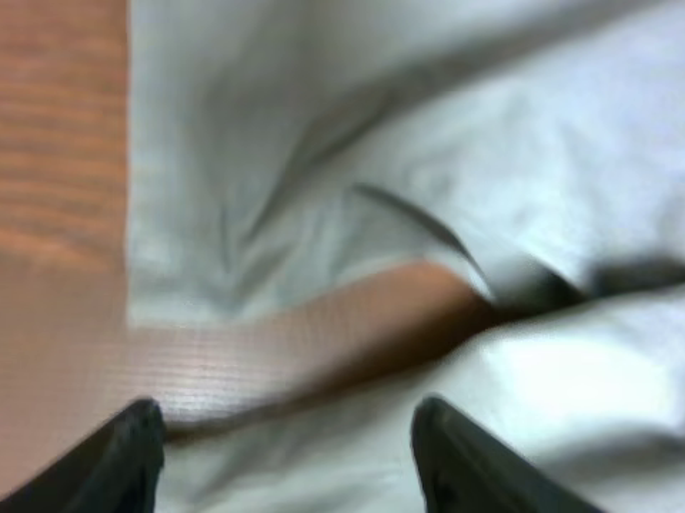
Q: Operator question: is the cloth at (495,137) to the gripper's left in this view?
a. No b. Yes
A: a.
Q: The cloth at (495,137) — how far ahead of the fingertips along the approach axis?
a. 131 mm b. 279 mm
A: a.
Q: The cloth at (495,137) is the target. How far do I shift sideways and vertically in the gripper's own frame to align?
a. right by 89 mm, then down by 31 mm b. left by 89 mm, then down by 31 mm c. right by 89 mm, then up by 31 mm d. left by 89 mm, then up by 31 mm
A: c.
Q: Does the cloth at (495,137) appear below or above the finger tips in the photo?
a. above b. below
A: a.
